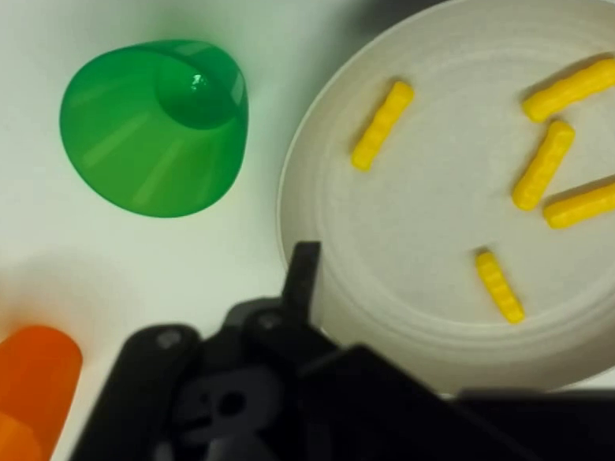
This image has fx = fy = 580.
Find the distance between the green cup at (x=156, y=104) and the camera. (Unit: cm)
Close to 27.7 cm.
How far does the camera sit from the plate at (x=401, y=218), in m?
It's about 0.348 m away.
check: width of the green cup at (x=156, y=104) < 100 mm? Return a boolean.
True
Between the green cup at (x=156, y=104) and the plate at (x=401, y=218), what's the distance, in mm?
It comes to 153 mm.
